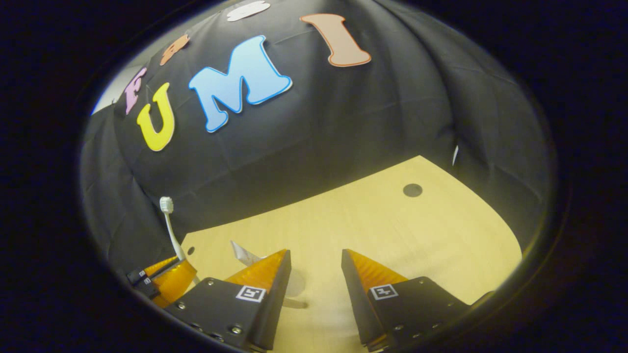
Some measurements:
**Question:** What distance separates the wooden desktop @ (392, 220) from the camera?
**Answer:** approximately 12.3 inches

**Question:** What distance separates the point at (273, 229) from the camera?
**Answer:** approximately 17.3 inches

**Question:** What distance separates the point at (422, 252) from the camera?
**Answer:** approximately 8.7 inches

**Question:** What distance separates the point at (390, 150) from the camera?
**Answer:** approximately 18.7 inches

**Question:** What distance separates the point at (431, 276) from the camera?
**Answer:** approximately 6.8 inches

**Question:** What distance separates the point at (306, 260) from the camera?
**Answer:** approximately 12.2 inches

